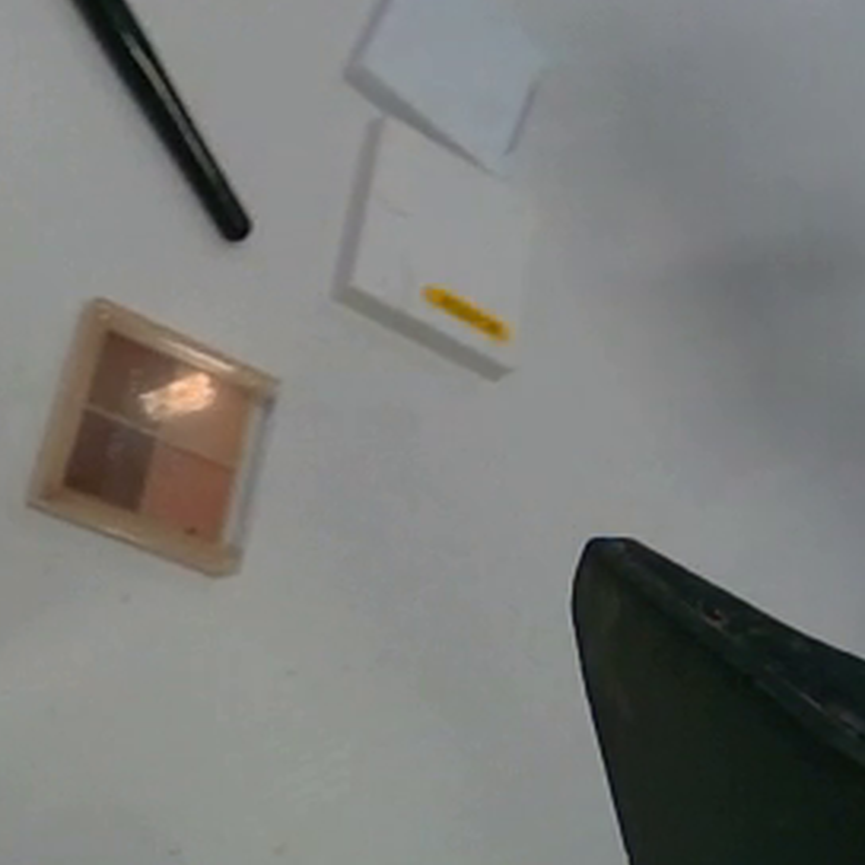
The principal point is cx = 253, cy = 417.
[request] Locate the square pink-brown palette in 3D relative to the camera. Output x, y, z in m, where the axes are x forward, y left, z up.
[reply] 0.379, 0.031, -0.004
